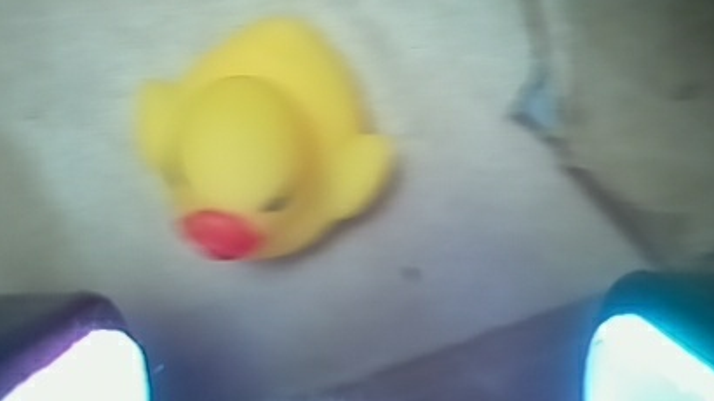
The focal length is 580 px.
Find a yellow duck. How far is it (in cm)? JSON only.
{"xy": [262, 149], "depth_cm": 7.6}
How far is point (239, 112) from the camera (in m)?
0.077
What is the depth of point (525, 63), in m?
0.091
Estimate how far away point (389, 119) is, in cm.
9.0
